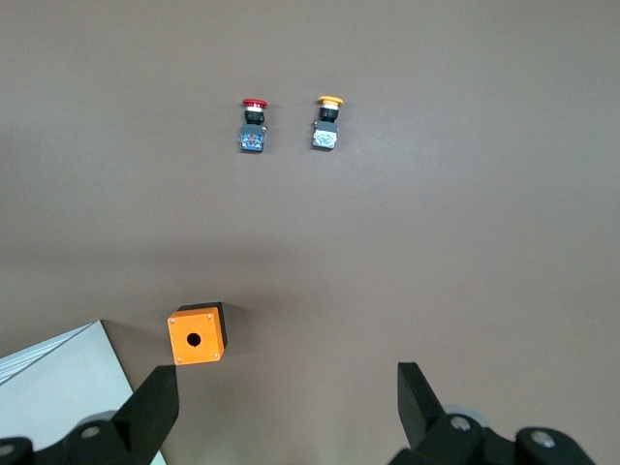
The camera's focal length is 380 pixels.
Prompt: does the camera sit more than 100 centimetres from point x=594, y=111
(A) No (B) Yes
Response: (A)

Prompt: Can you tell how far point x=238, y=72 is from the camera?
(A) 59 centimetres (B) 42 centimetres
Response: (A)

Prompt: distance from camera to point x=191, y=78?
(A) 42 centimetres (B) 59 centimetres (C) 30 centimetres (D) 83 centimetres
Response: (B)

Prompt: At what distance from the camera does point x=604, y=53 appear?
(A) 60 centimetres (B) 41 centimetres
Response: (A)

Prompt: distance camera point x=263, y=282
(A) 19 centimetres (B) 29 centimetres (C) 43 centimetres (D) 64 centimetres
Response: (D)

Prompt: What is the distance between the camera and point x=233, y=109?
(A) 60 centimetres (B) 31 centimetres
Response: (A)

Prompt: Depth of point x=91, y=443 from the viewer?
(A) 15 centimetres (B) 10 centimetres
Response: (B)

